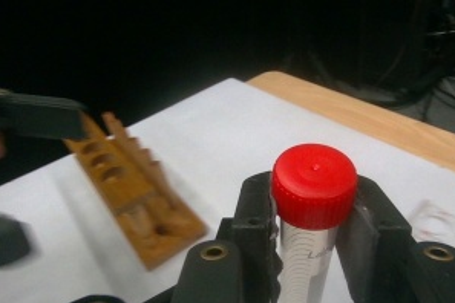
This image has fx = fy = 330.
will need to grip the red cap, how wide is it 2.0 cm
Tell me the distance from the viewpoint to the red cap. 8.0 cm
